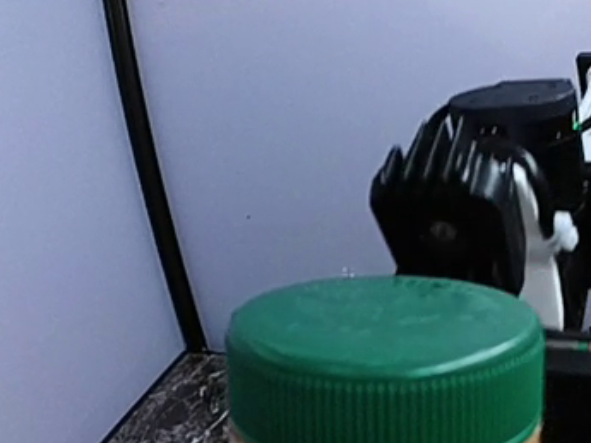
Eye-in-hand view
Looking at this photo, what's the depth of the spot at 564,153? 21.9cm
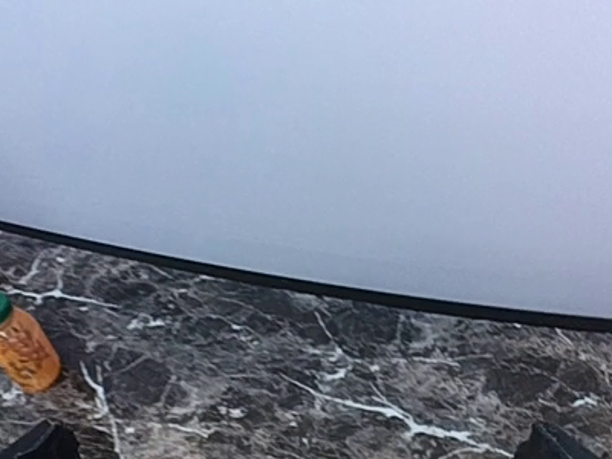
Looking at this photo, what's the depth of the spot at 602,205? 45.9cm
